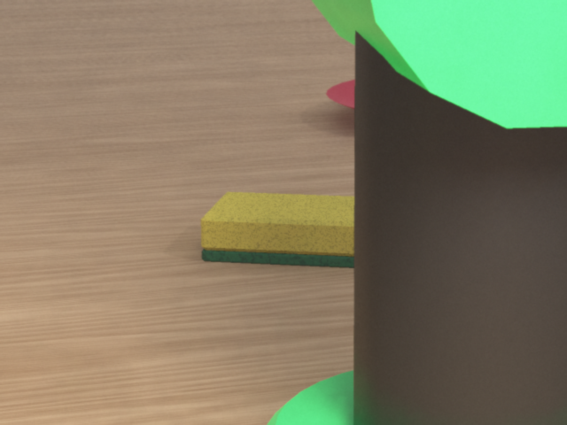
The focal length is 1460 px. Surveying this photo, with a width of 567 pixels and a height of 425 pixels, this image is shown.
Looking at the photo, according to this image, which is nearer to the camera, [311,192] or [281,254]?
[281,254]

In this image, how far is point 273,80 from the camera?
1324 millimetres

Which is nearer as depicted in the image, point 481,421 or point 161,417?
point 481,421

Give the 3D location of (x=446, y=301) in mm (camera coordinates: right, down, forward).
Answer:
(45, 25, 405)

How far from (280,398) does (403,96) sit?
0.204 meters

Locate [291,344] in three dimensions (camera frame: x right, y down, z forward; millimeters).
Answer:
(3, 57, 632)

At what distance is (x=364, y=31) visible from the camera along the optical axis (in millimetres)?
397

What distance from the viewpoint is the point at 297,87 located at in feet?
4.217

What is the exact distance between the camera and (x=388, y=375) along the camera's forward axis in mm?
422

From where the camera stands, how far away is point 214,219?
2.462ft

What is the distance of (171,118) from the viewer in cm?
114.8

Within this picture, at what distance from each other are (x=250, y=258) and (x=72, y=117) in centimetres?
44.2

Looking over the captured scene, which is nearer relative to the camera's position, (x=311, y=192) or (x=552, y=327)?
(x=552, y=327)

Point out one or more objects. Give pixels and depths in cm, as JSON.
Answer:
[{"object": "sponge", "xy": [280, 229], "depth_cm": 74.4}]

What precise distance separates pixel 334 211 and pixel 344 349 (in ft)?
0.480

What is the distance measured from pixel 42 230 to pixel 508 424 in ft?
1.500

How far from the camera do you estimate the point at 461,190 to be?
1.300 ft

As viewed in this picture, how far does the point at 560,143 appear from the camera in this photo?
0.393 meters
